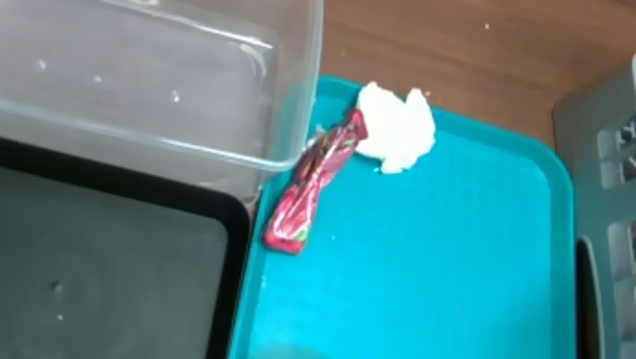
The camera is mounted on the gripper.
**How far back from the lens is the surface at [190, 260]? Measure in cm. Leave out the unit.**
47.8

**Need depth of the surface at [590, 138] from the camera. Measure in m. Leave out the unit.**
0.614

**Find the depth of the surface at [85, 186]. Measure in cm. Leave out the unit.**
46.7

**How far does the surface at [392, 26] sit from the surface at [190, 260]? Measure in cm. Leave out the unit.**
33.3

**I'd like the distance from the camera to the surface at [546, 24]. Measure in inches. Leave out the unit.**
28.3

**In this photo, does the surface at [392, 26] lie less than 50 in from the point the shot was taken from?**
Yep

